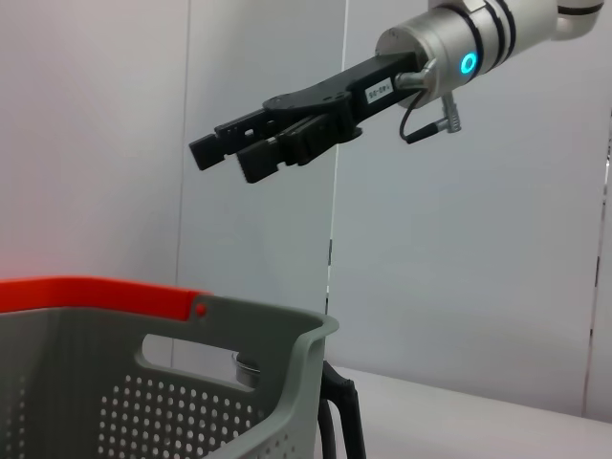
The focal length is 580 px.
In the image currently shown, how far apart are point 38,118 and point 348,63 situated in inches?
22.87

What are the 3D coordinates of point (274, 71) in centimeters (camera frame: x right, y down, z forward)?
(-3.3, -21.2, 76.3)

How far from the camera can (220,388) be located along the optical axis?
0.426 meters

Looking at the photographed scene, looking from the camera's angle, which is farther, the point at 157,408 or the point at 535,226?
the point at 535,226

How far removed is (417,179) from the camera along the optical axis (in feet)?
2.931

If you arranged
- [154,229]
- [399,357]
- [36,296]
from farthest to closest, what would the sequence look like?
[399,357] > [154,229] > [36,296]

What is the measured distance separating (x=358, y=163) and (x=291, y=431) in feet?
2.161

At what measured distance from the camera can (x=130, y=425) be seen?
17.94 inches

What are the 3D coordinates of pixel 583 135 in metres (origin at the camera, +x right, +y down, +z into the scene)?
(0.387, -0.134, 0.803)

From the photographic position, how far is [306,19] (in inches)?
32.69

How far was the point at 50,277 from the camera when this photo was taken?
0.456 m

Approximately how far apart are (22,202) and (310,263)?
50.7 centimetres

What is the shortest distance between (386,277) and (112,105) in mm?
531

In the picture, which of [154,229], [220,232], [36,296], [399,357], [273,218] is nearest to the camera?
[36,296]

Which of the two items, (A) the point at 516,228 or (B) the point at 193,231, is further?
(A) the point at 516,228

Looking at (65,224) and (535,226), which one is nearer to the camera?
(65,224)

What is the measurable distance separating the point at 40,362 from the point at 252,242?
335 millimetres

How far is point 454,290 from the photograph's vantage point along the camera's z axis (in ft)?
2.868

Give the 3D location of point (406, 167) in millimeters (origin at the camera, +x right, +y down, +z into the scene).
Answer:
(165, -101, 899)

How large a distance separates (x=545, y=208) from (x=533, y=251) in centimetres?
6.1

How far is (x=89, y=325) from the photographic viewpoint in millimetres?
461

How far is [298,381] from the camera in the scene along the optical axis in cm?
30.4

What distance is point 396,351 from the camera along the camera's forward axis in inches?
35.86
